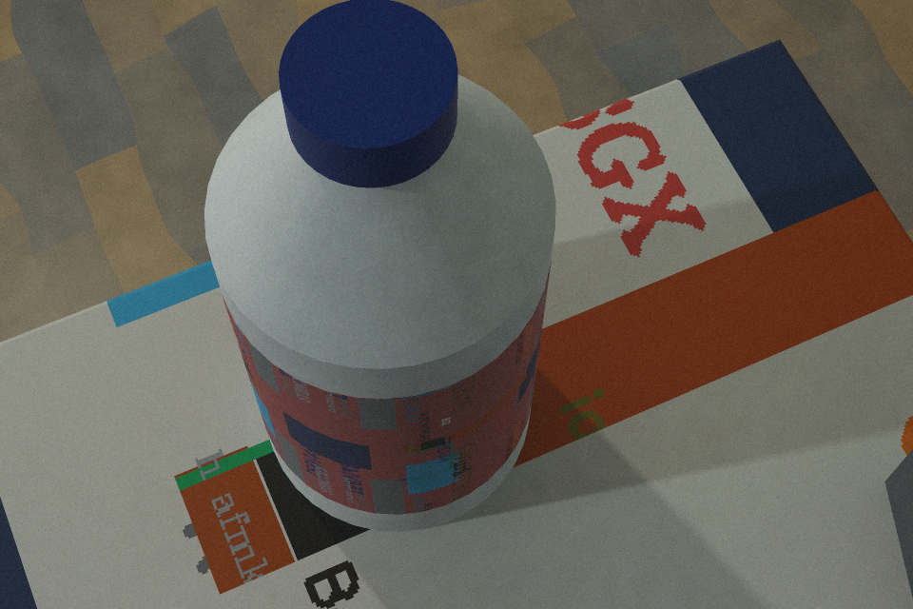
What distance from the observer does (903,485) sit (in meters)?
0.362

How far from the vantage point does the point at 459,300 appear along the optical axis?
270 mm

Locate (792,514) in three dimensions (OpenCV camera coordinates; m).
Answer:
(0.085, 0.053, 0.372)

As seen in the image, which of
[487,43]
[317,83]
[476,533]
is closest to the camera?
[317,83]

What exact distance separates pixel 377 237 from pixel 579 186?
0.161 metres

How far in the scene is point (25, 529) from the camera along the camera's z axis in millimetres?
370

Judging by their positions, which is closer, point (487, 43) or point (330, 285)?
point (330, 285)

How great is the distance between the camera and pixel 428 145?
246mm

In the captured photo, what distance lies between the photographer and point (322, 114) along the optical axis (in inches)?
9.52

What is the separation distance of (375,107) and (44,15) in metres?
1.114

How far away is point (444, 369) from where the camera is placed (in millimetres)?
280

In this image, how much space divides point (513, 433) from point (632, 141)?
4.34 inches

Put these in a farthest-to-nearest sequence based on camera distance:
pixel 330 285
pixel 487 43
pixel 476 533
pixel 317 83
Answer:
1. pixel 487 43
2. pixel 476 533
3. pixel 330 285
4. pixel 317 83

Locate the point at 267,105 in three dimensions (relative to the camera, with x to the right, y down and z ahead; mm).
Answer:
(-37, -39, 288)

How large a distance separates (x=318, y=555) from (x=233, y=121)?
906mm

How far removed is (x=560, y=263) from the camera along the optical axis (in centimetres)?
40.2

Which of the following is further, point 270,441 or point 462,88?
point 270,441

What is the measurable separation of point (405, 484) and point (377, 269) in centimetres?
8.7

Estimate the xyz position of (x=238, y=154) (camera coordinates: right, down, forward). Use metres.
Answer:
(-0.042, -0.029, 0.282)

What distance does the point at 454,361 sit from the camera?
0.912ft

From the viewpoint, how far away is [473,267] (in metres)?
0.269

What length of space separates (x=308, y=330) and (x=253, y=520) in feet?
0.372

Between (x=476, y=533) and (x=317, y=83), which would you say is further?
(x=476, y=533)
